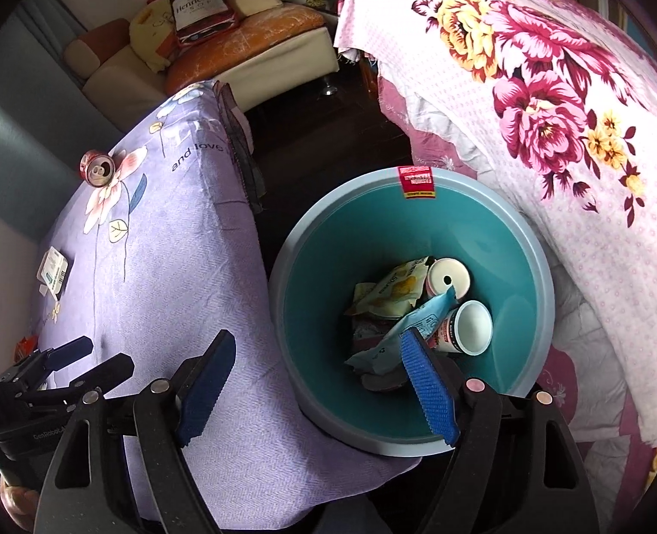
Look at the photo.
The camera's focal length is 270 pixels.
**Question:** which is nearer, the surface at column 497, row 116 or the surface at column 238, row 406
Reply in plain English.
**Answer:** the surface at column 238, row 406

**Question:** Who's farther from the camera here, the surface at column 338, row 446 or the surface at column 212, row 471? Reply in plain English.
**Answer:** The surface at column 338, row 446.

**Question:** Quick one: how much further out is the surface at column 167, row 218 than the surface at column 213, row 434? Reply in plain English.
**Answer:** 7.9 cm, approximately.

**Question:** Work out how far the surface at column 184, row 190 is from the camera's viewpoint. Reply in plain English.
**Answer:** 21.0 cm, roughly.

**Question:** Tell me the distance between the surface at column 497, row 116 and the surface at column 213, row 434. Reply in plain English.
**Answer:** Roughly 39.8 cm in a straight line.

